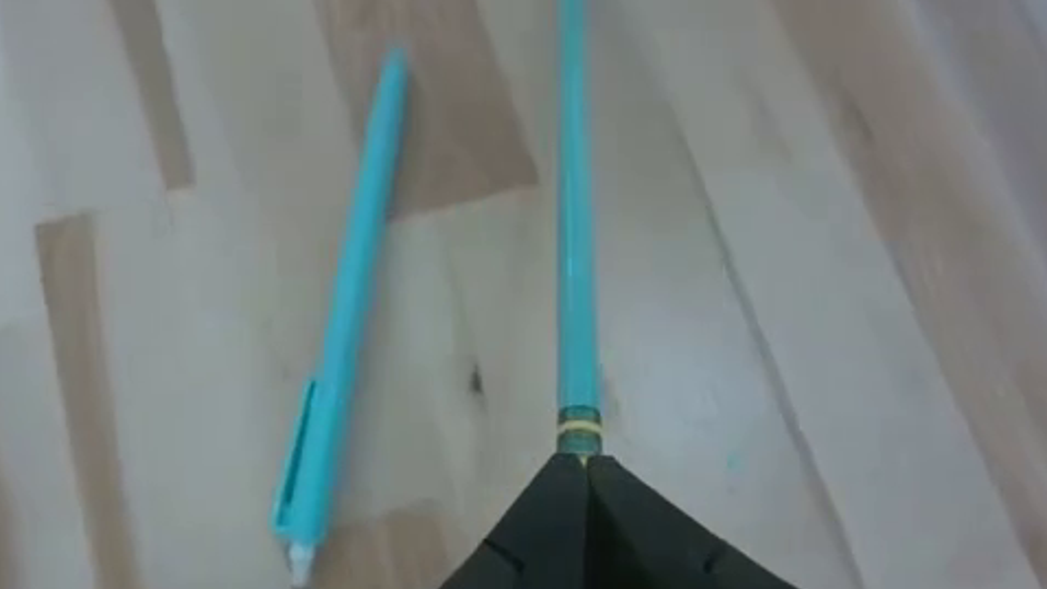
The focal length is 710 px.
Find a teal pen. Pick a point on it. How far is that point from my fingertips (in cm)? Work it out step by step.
Where the fingertips would meet: pixel (584, 479), depth ≈ 10.9 cm
Teal pen: pixel (320, 428), depth ≈ 17.4 cm
Forward = object depth - fingertip depth = 17.4 - 10.9 = 6.5 cm
Right of the fingertips ≈ -5.8 cm
Down from the fingertips ≈ -0.2 cm
Distance = √(forward² + right² + down²) = √(6.5² + (-5.8)² + (-0.2)²) = 8.7 cm
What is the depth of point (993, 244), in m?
0.201
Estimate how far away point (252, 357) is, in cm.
18.2
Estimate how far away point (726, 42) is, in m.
0.213
